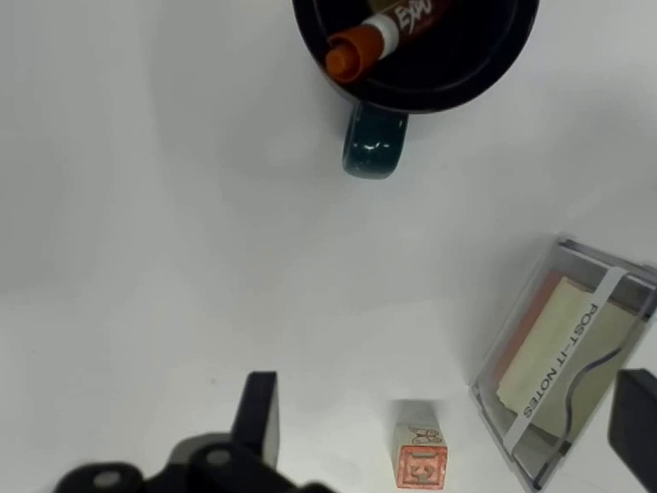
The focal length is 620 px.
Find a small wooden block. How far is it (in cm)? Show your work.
Location: (420, 456)
Opposite edges: (420, 424), (420, 488)
Apparent span = 488 - 424 = 64 px
Physical span ≈ 4.0 cm
Depth = focal length · physical span / apparent span = 620 · 4.0 / 64 = 38.8 cm
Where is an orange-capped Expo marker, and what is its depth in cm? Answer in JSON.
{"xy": [371, 47], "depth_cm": 25.5}
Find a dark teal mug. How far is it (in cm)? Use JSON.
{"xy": [374, 145], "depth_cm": 29.0}
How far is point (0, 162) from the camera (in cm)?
36.5
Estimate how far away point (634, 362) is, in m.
0.260
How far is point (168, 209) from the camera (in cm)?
37.5
